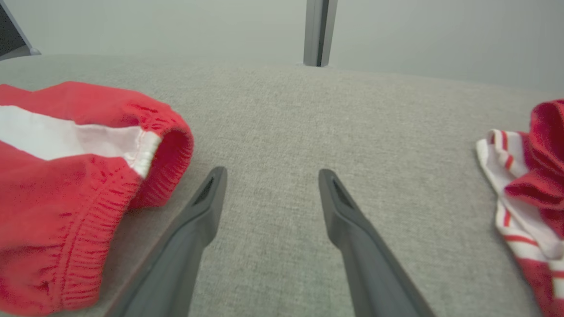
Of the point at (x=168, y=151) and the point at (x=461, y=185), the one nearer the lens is the point at (x=168, y=151).
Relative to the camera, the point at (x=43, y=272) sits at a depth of 0.09 m.
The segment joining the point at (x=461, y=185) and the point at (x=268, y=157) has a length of 0.13 m.
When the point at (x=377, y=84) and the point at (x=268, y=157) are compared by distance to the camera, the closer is the point at (x=268, y=157).
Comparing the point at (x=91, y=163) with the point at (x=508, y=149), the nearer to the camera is the point at (x=91, y=163).
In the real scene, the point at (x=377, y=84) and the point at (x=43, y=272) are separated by 0.31 m, point to point.
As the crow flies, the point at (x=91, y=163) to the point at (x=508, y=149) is 0.25 m.
